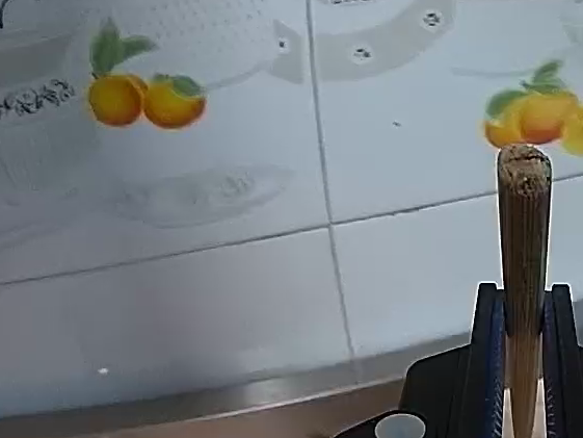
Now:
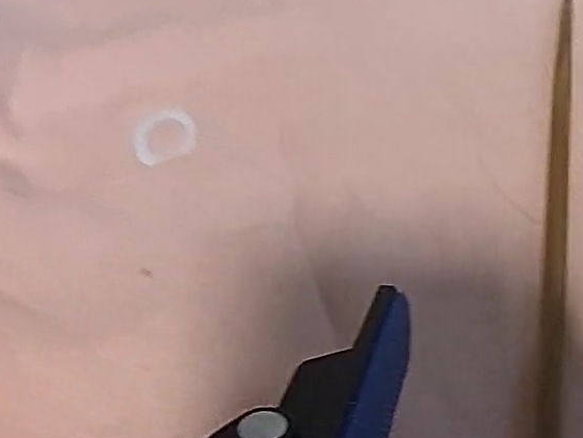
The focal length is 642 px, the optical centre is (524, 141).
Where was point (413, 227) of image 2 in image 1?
out of view
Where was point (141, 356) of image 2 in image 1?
out of view
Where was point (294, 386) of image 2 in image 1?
on the gripper
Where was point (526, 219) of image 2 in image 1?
out of view
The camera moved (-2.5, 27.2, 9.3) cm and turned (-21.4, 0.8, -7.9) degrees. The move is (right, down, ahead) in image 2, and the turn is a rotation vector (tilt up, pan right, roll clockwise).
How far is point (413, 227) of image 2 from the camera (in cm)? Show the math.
Same point in image 1: out of view, so can't triangulate
Depth ≈ 20.2 cm
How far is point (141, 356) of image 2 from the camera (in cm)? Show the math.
Same point in image 1: out of view, so can't triangulate
Depth ≈ 15.2 cm
